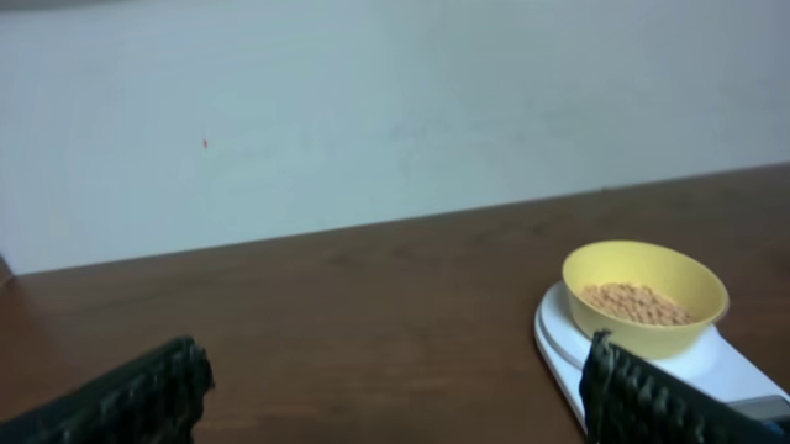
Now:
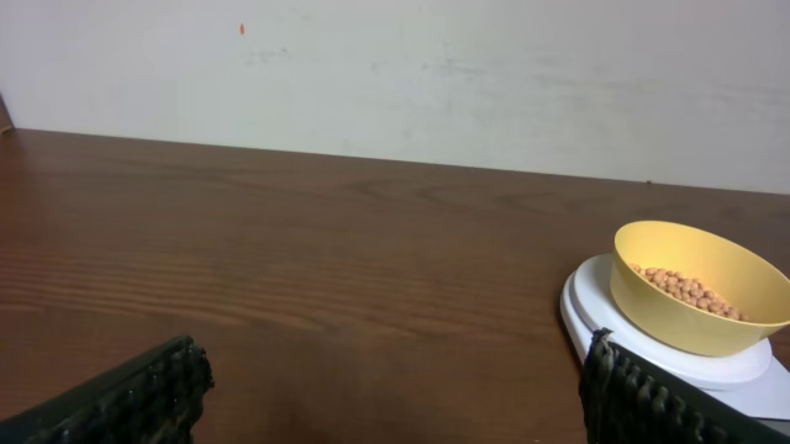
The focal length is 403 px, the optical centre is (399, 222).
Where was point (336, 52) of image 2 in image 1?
[293, 144]
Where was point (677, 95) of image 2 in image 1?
[604, 111]
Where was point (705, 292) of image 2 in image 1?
[654, 297]
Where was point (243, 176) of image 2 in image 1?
[232, 275]
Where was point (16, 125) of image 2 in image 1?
[16, 273]
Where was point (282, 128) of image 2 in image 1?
[259, 220]
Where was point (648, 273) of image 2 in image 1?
[603, 290]
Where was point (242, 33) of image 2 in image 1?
[206, 146]
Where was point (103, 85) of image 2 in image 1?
[88, 220]
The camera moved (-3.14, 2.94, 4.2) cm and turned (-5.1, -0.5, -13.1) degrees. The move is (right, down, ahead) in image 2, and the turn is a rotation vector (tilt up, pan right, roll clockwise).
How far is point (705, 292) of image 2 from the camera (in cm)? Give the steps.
Match in image 1: (654, 297)
Lens distortion: small
With the camera's turn undone = (654, 297) rotated by (5.1, 0.5, 13.1) degrees = (635, 316)
Shift in x = 635 - 705 = -70 px
Pixels from centre = 635 - 399 = 236 px
Depth = (focal length · move right - pixels from centre · move ahead) / shift = (403 · (-3.14) - 236 · 4.2) / (-70) = (-1265.42 - 991.2) / (-70) = -2256.62 / (-70) = 32.2 cm
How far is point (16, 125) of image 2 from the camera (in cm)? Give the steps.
Match in image 1: (16, 273)
Lens distortion: small
With the camera's turn undone = (16, 273) rotated by (5.1, 0.5, 13.1) degrees = (24, 150)
Shift in y = 150 - 125 = 25 px
Pixels from centre = 150 - 222 = -72 px
Depth = (focal length · move down - pixels from centre · move ahead) / shift = (403 · 2.94 - (-72) · 4.2) / 25 = (1184.82 - (-302.4)) / 25 = 1487.22 / 25 = 59.5 cm
